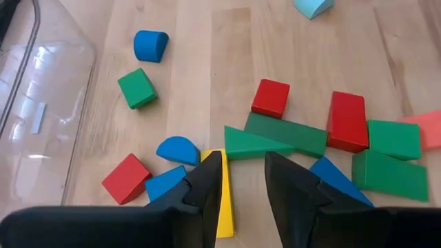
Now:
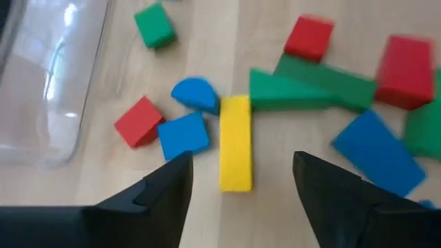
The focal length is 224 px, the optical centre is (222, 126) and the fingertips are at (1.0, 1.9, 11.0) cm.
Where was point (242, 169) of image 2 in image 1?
[225, 216]
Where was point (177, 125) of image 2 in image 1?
[163, 178]
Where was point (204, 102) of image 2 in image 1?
[187, 158]
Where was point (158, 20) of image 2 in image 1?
[141, 84]
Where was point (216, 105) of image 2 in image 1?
[197, 158]
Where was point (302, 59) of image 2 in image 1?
[266, 116]
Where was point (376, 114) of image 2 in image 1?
[330, 159]
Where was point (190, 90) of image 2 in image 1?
[174, 148]
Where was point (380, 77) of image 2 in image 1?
[329, 129]
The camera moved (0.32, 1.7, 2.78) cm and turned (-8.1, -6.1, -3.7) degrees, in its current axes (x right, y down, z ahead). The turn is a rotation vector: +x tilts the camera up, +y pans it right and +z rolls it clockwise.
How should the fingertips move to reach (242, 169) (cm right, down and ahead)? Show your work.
Same point in image 1: (225, 216)
Lens distortion: small
Without the rotation = (225, 216) rotated by (8.1, 6.1, 3.7) degrees = (244, 182)
Parallax in y = 182 − 169 = 13 px
Pixels from centre = 182 − 126 = 56 px
Depth = (focal length × move down − pixels from centre × move ahead) ÷ parallax = (224 × 1.7 − 56 × 2.78) ÷ 13 = (380.8 − 155.68) ÷ 13 = 225.12 ÷ 13 = 17.3 cm
Right of the camera = (x − centre x) × depth ÷ focal length = (242 − 222) × 17.3 ÷ 224 = 1.5 cm
Down from the camera = (y − centre y) × depth ÷ focal length = (169 − 126) × 17.3 ÷ 224 = 3.3 cm
From the fingertips = (right, down, depth) − fingertips = (1.5, 3.3, 17.3) − (1.0, 1.9, 11.0) = (0.5, 1.4, 6.3) cm
If I closed now, would that point be between the fingertips? no
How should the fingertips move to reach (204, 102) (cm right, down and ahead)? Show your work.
Same point in image 1: (187, 158)
Lens distortion: small
Without the rotation = (187, 158) rotated by (8.1, 6.1, 3.7) degrees = (210, 124)
Parallax in y = 124 − 102 = 22 px
Pixels from centre = 124 − 126 = -2 px
Depth = (focal length × move down − pixels from centre × move ahead) ÷ parallax = (224 × 1.7 − (-2) × 2.78) ÷ 22 = (380.8 − (-5.56)) ÷ 22 = 386.36 ÷ 22 = 17.6 cm
Right of the camera = (x − centre x) × depth ÷ focal length = (204 − 222) × 17.6 ÷ 224 = -1.4 cm
Down from the camera = (y − centre y) × depth ÷ focal length = (102 − 126) × 17.6 ÷ 224 = -1.9 cm
From the fingertips = (right, down, depth) − fingertips = (-1.4, -1.9, 17.6) − (1.0, 1.9, 11.0) = (-2.4, -3.8, 6.6) cm
If I closed now, would that point be between the fingertips? no
